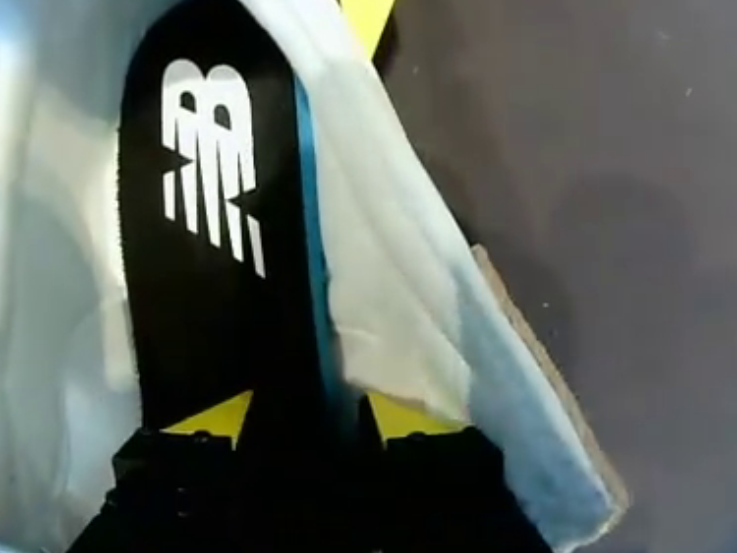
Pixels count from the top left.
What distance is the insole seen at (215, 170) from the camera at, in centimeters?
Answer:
approx. 10 centimeters
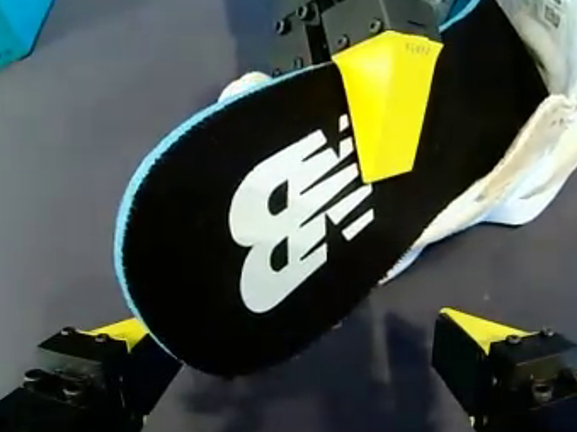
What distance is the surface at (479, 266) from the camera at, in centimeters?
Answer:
approx. 19 centimeters
